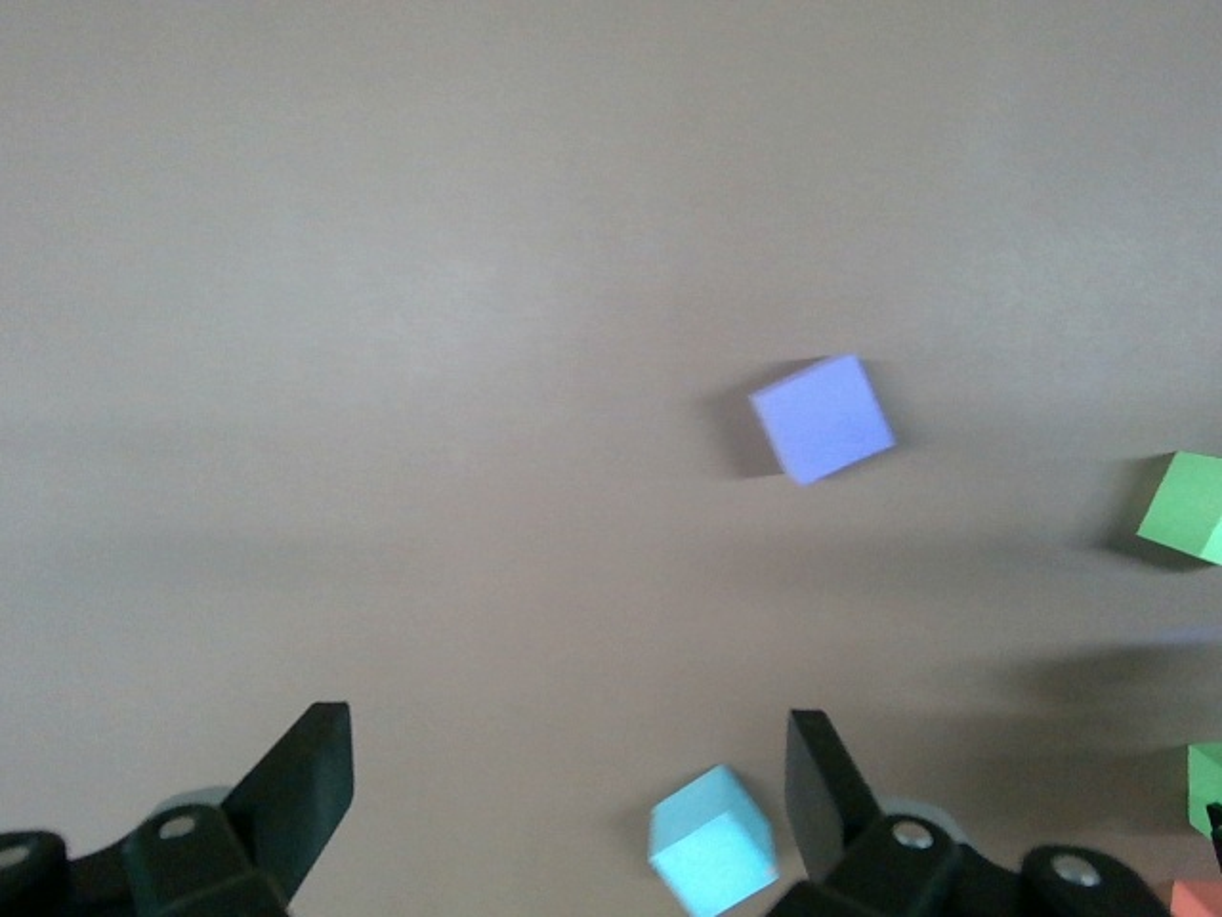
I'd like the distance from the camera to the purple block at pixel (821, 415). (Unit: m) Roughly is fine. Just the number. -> 0.43
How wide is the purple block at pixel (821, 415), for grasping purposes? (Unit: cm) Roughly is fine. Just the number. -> 6
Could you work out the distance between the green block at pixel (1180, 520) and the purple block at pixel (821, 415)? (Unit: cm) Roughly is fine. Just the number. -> 24
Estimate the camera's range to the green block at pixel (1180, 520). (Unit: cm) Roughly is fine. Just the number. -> 45
